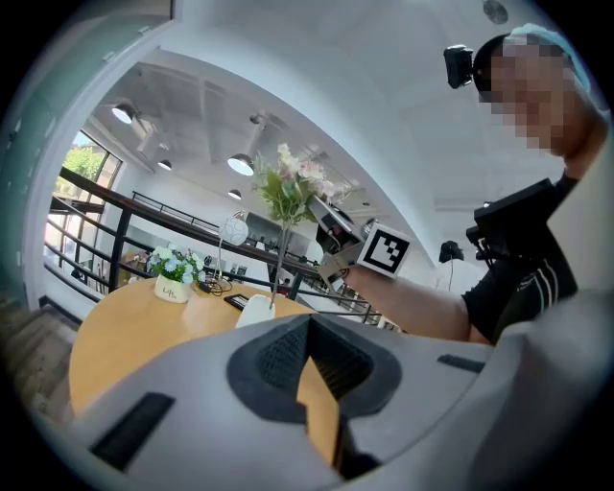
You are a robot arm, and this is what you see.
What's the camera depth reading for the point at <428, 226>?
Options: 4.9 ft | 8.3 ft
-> 8.3 ft
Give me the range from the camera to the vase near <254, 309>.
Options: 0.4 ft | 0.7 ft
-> 0.7 ft
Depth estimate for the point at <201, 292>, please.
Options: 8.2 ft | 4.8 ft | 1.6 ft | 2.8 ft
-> 1.6 ft
